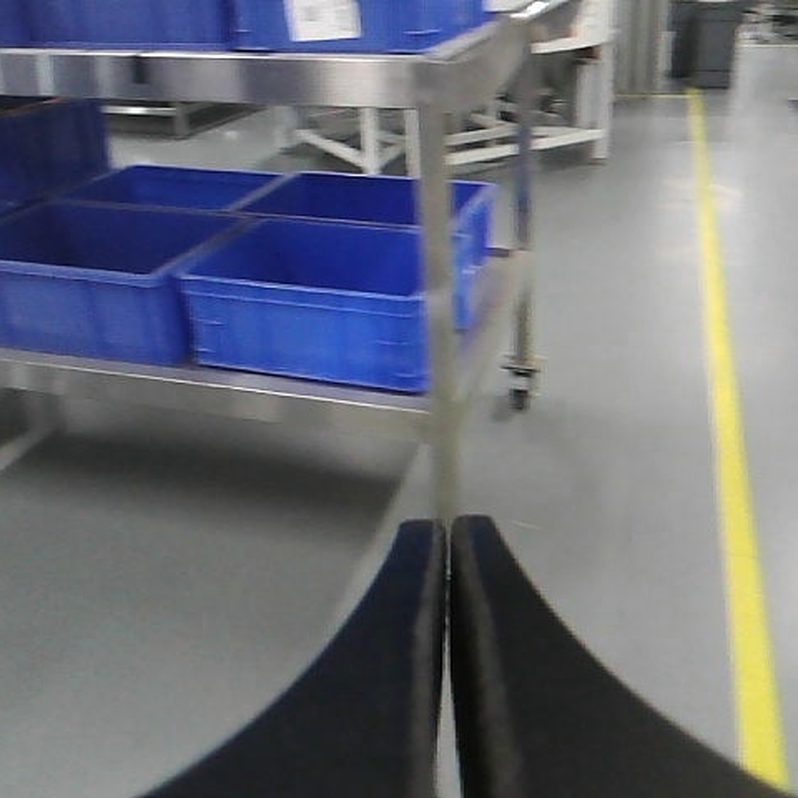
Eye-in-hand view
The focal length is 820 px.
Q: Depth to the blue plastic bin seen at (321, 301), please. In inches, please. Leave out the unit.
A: 50.0
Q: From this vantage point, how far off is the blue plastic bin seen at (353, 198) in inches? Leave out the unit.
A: 72.7
